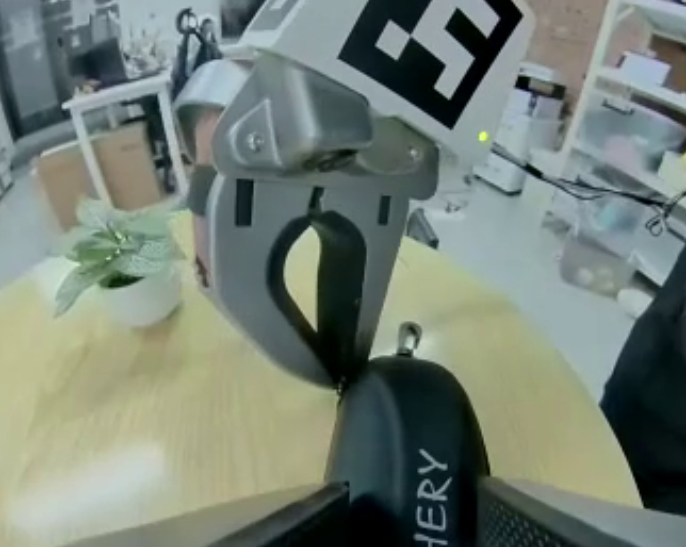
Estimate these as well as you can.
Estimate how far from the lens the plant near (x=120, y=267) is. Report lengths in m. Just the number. 0.191
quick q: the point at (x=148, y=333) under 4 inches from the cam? No.
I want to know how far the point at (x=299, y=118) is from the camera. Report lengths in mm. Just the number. 109
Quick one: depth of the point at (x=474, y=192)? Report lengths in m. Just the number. 2.150
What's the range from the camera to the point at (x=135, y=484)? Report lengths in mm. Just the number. 144
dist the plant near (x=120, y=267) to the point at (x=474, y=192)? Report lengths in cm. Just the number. 229.9
